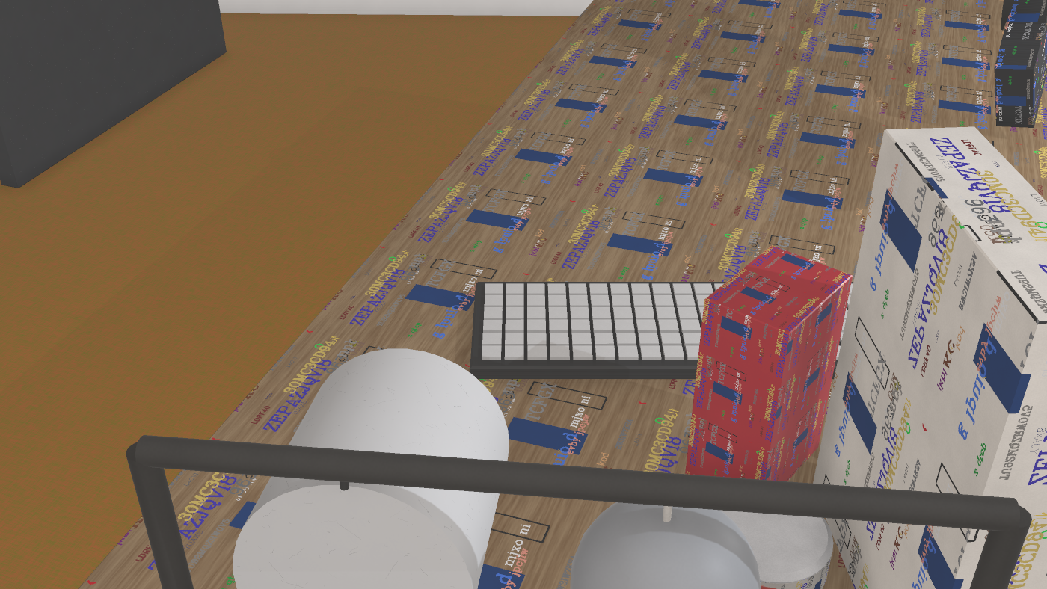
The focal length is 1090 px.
how far is it the box seen at (766, 367) to the spot at pixel (626, 342)
[cm] Leave out the unit. 21.8
From the camera, how far is the box seen at (766, 367), in cm? Leave out the unit. 71.6
How far is the spot at pixel (301, 536) from me, looking through this camera, in cm? Leave out the unit. 38.6
What distance is the spot at pixel (737, 412) from the camera at, in cm? Leave out the unit. 75.0
I need to know if the spot at pixel (650, 460) is closer than 56 centimeters to the camera. No.
Estimate, in the real 3D scene, the distance from the spot at pixel (316, 261) to the spot at pixel (737, 412). [cm] Leave out the unit. 163.2
What margin of depth does the spot at pixel (316, 261) have over the spot at pixel (626, 342), in cm? Leave out the unit. 134.8
Under 51 centimeters from the camera, the spot at pixel (488, 143)? No.
